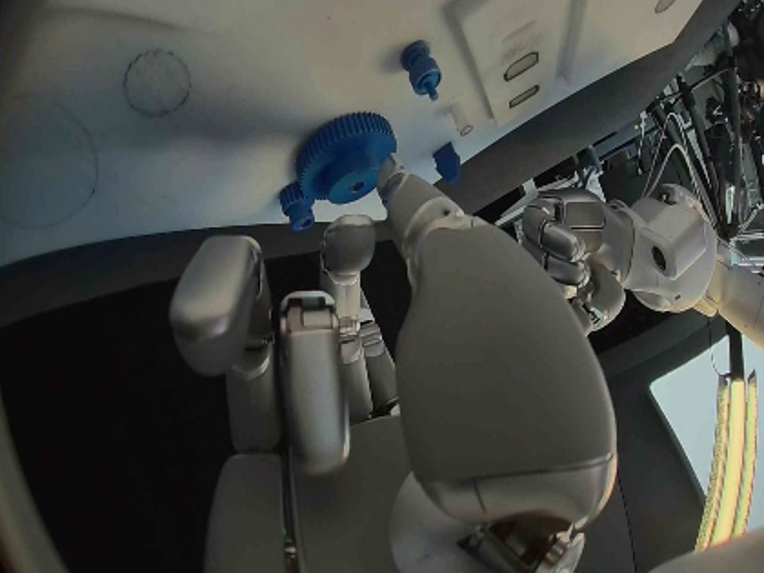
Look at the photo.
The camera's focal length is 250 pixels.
the blue gear @ (339,162) physical width: 5.7 cm
the blue gear @ (339,162) depth from viewpoint: 12.3 cm
